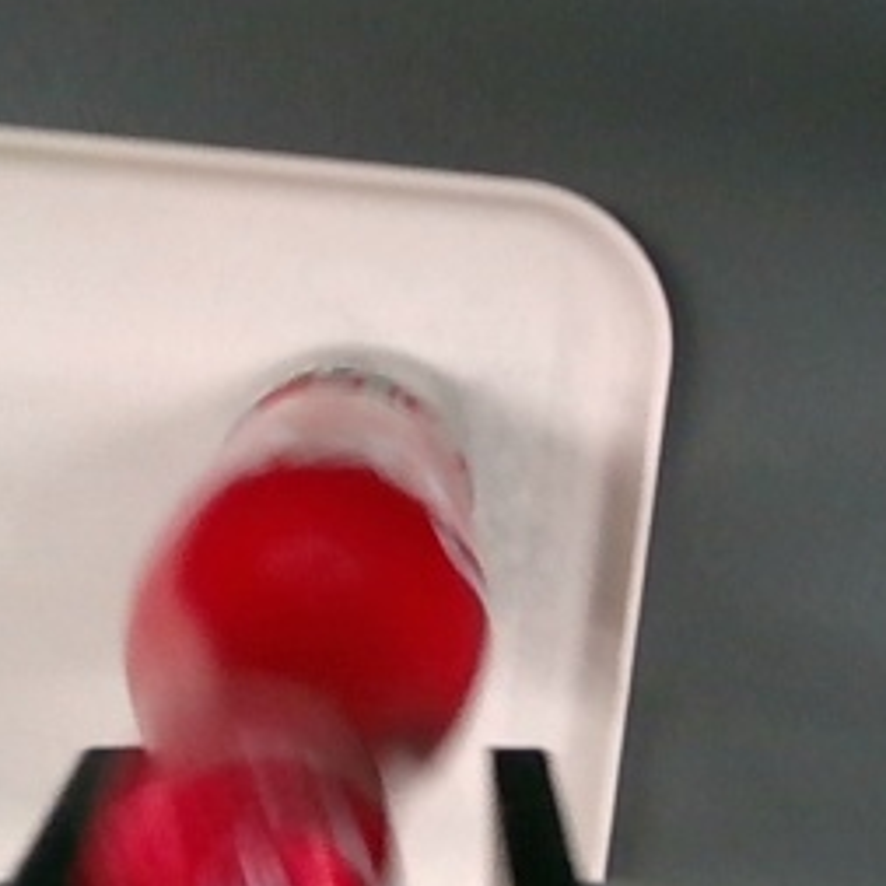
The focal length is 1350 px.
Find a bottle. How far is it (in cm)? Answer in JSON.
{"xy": [306, 646], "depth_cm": 16.3}
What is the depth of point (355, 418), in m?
0.23
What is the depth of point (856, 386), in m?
0.29
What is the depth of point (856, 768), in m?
0.30
